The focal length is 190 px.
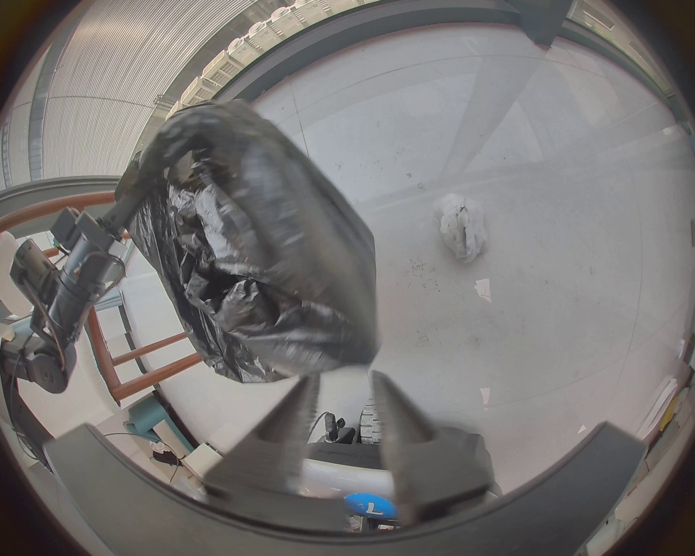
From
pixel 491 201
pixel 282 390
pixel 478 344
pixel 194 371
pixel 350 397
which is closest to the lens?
pixel 491 201

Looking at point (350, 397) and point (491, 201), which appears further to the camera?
point (350, 397)

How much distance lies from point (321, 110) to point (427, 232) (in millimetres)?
349

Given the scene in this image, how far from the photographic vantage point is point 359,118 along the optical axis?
30.7 cm

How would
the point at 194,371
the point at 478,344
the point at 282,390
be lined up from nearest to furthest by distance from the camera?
the point at 478,344 → the point at 282,390 → the point at 194,371

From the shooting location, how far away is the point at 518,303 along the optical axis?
28.2cm

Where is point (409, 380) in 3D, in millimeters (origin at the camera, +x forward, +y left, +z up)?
(393, -145, -236)

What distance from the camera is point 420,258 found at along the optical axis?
0.33 metres

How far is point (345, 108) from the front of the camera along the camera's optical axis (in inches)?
12.21

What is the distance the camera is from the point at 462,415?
36.2cm

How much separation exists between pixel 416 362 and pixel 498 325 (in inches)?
7.43

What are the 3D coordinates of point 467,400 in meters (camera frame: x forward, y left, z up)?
(0.352, -0.289, -0.289)

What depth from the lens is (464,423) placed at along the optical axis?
1.193ft

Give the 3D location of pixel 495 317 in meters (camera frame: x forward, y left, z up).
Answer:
(0.304, -0.289, -0.076)

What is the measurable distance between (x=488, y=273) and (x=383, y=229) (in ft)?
0.70

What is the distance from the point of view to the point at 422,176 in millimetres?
299

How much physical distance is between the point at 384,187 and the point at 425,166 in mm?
83

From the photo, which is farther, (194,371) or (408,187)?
(194,371)

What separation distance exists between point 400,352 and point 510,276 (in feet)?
0.89

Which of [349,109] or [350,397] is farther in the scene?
[350,397]

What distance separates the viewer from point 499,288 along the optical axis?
0.29m

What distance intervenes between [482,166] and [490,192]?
0.161ft

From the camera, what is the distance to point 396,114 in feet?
0.93
